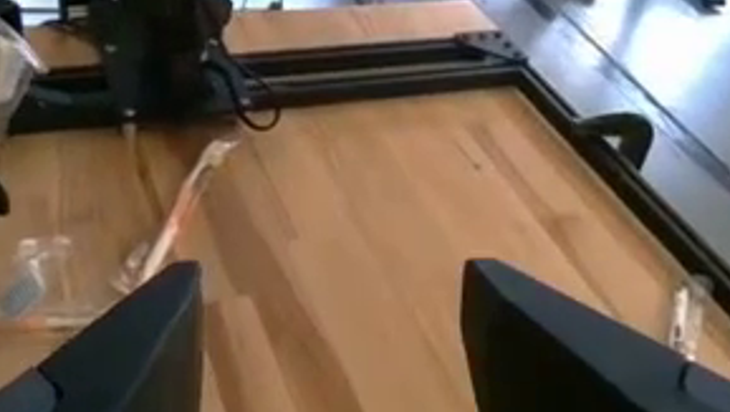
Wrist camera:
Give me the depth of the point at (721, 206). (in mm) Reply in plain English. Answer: In camera coordinates, the point at (721, 206) has a depth of 2253 millimeters.
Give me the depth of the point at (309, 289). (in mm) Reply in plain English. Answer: The point at (309, 289) is at a depth of 617 millimeters.
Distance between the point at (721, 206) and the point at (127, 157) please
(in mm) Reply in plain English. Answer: The real-world distance between the point at (721, 206) and the point at (127, 157) is approximately 1928 millimeters.
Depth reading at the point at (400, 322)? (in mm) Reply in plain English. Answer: Seen from the camera, the point at (400, 322) lies at a depth of 611 millimeters.
